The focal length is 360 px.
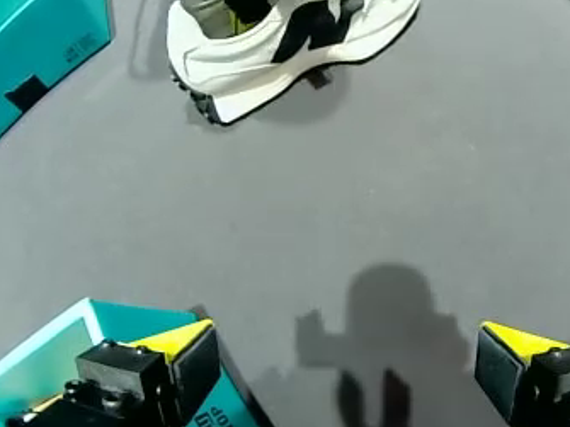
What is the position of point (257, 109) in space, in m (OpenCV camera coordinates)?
(-0.030, -0.103, 0.353)

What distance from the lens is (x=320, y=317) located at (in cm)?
28.5

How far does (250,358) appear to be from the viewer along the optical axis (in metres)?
0.286

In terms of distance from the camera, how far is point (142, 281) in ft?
1.067

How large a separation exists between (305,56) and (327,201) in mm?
146

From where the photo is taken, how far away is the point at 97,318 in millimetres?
172

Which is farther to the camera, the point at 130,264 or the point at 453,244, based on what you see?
the point at 130,264

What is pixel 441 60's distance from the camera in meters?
0.332

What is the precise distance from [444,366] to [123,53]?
522 mm

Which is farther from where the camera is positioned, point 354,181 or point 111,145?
point 111,145

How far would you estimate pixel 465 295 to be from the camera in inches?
10.44

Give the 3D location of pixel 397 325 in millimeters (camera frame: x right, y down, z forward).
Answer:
(87, 92, 271)

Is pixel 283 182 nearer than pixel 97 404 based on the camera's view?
No

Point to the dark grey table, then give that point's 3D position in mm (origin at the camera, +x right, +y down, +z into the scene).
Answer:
[513, 165], at (211, -44, 286)

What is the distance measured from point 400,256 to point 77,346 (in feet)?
0.819

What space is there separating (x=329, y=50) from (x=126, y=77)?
26.1 centimetres

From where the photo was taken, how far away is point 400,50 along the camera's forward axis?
34.5 centimetres

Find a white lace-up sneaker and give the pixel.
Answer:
(325, 21)

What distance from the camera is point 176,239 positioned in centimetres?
33.0
